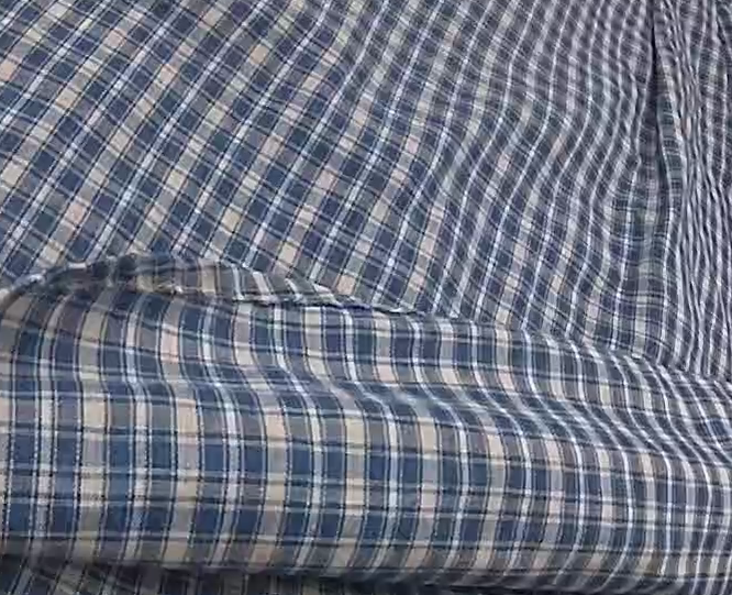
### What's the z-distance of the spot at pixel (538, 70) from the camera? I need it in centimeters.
Its depth is about 30.1 cm.

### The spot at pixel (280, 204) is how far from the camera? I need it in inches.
That's 8.3 in.

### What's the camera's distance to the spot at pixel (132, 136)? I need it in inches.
7.6 in, roughly.

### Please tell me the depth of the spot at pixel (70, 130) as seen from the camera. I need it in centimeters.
Close to 18.0 cm.

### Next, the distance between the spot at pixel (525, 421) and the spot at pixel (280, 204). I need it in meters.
approx 0.082 m

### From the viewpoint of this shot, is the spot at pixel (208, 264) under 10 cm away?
Nope

